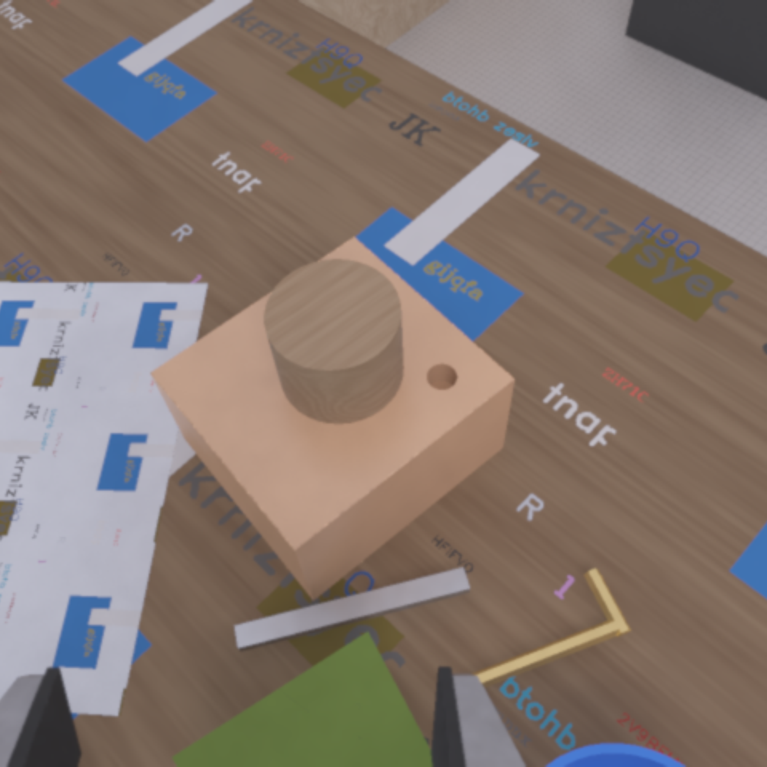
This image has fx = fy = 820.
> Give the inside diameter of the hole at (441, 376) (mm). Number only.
12
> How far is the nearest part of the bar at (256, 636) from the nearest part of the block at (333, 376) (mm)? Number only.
4
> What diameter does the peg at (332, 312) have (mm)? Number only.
49
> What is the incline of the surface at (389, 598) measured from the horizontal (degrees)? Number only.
1
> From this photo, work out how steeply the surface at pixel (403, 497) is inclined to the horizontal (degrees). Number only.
90
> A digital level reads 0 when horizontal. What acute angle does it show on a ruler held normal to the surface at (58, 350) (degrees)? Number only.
90
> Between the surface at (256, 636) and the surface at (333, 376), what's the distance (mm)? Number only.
113
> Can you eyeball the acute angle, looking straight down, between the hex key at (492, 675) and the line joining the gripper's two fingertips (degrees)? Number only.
19
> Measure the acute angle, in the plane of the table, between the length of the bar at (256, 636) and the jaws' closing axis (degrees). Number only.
13
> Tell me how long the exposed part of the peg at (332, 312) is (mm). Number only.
37
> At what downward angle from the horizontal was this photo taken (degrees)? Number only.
58
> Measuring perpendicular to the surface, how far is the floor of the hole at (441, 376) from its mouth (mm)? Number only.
13
